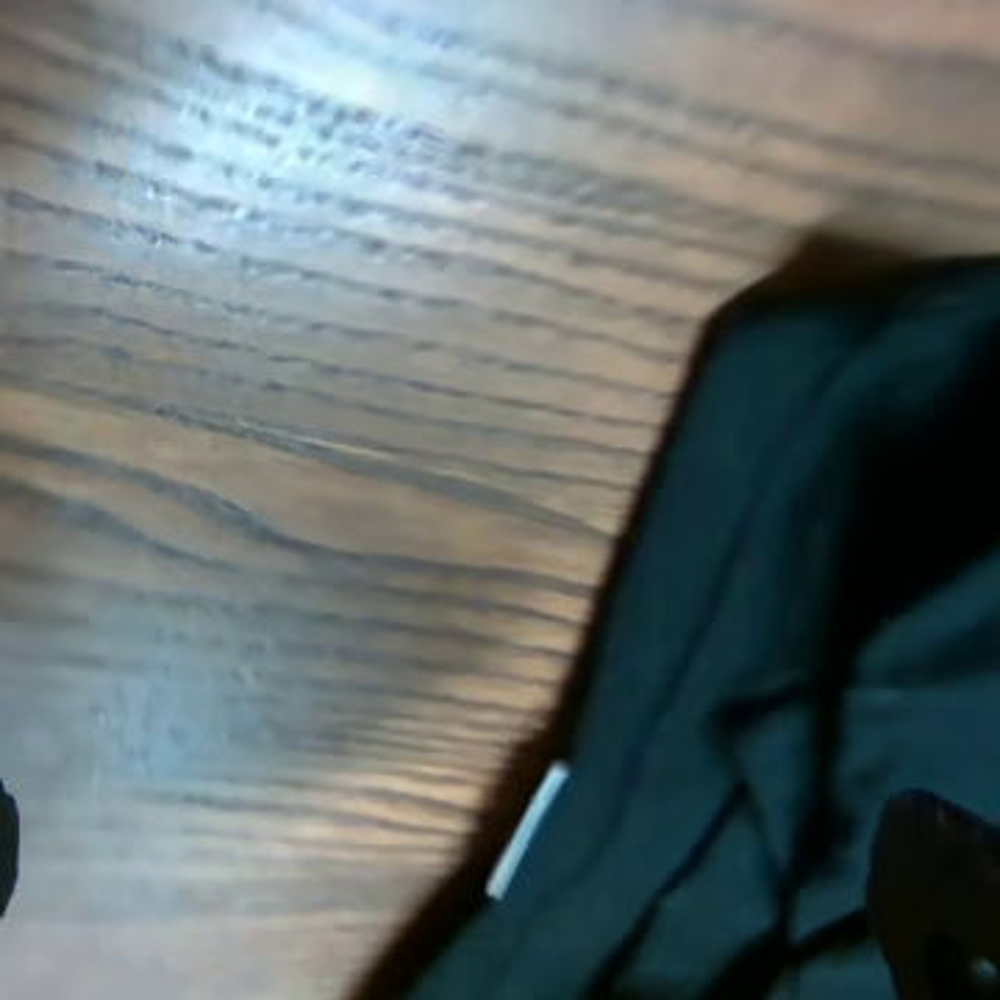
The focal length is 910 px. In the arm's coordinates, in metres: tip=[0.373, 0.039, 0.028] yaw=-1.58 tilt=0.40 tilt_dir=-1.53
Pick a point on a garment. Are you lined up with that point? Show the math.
Garment: at (973, 595)
Where the gripper would land: (329, 623)
Error right in the picture ≈ 0.105 m
Error up in the picture ≈ -0.005 m, ignoring height (the point only appears above the landing spot because of the viewpoint)
Picture right, in the arm's axes = (cos(yaw), sin(yaw)) = (cos(-1.58), sin(-1.58)) = (-0.009, -1.000)
Picture up, in the arm's axes = (-sin(yaw), cos(yaw)) = (1.000, -0.009)
Move = error right * picture right + error up * picture up = 0.105 * (-0.009, -1.000) + (-0.005) * (1.000, -0.009) = (-0.006, -0.105) m
Goal = tip + move = (0.373, 0.039) + (-0.006, -0.105) = (0.367, -0.066) m
Distance to move = sqrt((-0.006)^2 + (-0.105)^2) = 0.105 m
Lined up (within 0.02 m)? 0.105 >= 0.02, so no
